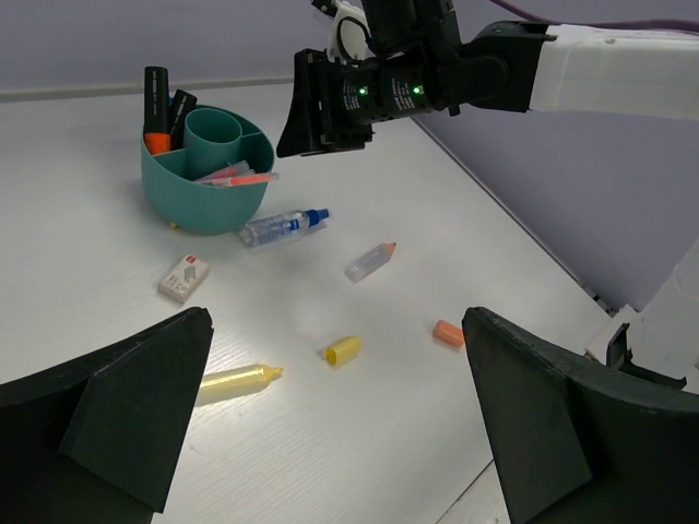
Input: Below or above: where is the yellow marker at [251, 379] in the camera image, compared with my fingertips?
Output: Below.
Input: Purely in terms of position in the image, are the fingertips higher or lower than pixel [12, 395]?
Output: Higher.
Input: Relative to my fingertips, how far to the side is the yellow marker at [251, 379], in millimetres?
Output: Left: 95 millimetres.
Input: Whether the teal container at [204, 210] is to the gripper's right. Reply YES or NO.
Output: NO.
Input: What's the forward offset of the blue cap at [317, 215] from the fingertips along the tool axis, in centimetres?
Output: About 34.4 centimetres.
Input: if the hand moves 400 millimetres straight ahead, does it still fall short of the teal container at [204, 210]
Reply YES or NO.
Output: NO.
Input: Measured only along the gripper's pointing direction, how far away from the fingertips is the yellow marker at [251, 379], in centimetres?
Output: About 10.1 centimetres.
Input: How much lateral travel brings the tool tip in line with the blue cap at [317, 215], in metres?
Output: Left: 0.041 metres.
